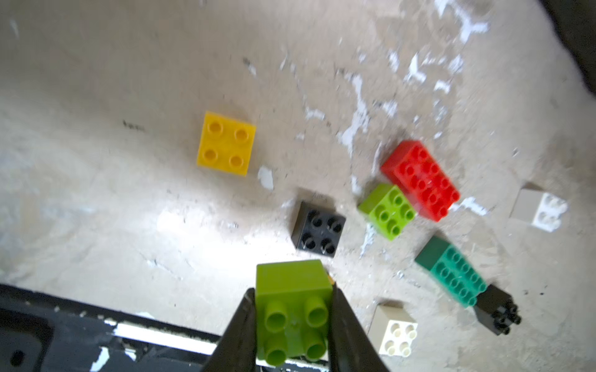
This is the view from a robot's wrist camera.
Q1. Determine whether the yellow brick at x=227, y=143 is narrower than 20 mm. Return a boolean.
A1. false

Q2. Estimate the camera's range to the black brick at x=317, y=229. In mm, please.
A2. around 154 mm

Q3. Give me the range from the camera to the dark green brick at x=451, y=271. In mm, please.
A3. around 189 mm

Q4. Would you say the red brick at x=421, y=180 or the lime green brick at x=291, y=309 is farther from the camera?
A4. the red brick

